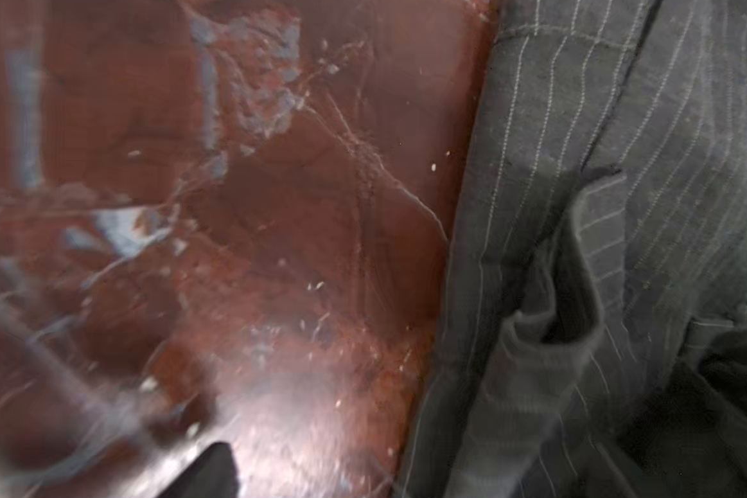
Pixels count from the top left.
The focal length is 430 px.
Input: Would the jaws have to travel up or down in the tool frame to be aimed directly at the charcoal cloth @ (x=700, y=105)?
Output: up
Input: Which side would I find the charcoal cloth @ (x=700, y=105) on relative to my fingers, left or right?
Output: right
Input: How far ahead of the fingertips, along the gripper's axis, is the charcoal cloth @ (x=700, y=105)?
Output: around 3.3in
